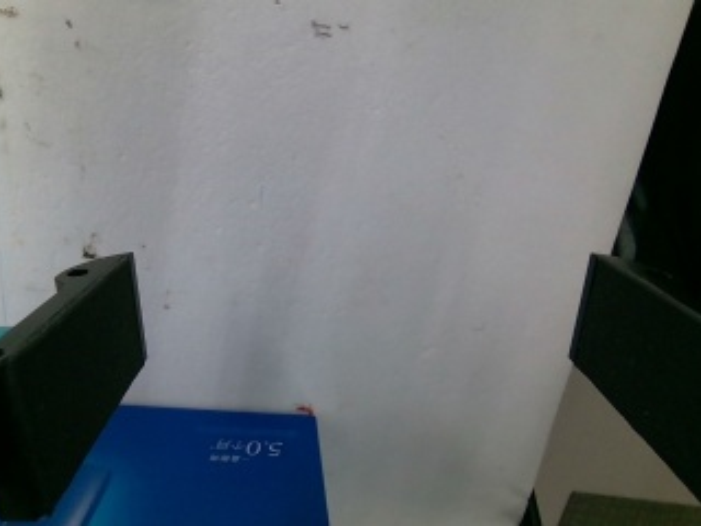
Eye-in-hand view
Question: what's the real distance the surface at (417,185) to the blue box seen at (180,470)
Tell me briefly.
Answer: They're about 6.6 inches apart.

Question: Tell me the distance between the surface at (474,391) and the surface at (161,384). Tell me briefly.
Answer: My estimate is 6.7 inches.

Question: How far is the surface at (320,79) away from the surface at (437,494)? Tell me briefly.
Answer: Somewhere around 9.6 inches.

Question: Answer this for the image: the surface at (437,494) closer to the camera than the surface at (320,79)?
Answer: No

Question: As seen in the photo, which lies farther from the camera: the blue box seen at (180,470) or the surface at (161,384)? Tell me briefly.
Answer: The surface at (161,384) is further.

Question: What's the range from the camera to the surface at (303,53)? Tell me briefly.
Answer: 7.9 inches or so.

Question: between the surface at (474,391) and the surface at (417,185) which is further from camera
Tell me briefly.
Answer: The surface at (474,391), I'd say.

